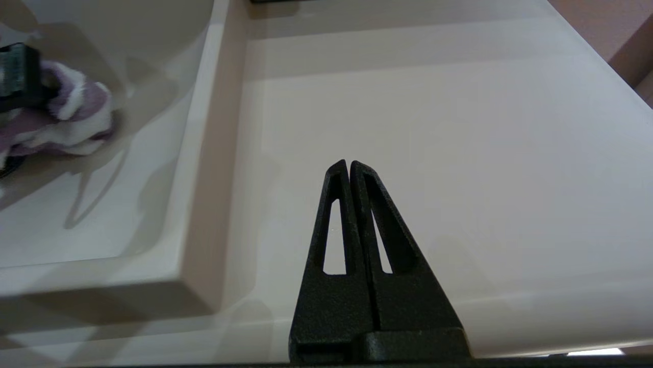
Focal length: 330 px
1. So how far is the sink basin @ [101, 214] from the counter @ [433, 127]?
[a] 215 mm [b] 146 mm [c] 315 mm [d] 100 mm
c
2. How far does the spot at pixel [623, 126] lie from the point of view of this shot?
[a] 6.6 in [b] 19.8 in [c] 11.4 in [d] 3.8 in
c
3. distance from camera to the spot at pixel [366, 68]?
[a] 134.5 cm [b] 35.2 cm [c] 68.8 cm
b
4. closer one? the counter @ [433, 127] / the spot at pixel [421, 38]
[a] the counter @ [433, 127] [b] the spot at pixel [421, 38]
a
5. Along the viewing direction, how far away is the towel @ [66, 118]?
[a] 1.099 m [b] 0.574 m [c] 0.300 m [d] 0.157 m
c
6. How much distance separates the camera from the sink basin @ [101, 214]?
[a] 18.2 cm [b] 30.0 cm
b
